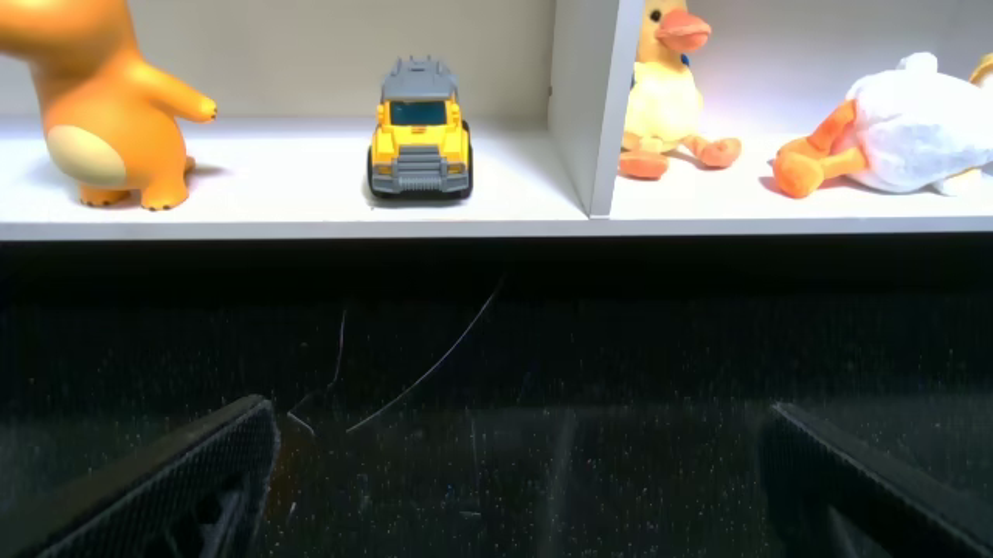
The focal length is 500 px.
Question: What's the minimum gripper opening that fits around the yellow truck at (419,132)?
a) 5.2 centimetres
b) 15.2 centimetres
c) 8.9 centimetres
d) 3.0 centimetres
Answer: a

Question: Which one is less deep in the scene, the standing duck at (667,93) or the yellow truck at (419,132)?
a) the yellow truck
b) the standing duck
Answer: a

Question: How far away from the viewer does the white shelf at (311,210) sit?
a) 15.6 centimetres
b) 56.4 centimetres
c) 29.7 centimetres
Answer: c

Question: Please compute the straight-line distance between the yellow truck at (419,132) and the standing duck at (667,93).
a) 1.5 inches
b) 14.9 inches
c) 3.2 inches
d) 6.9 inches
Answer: d

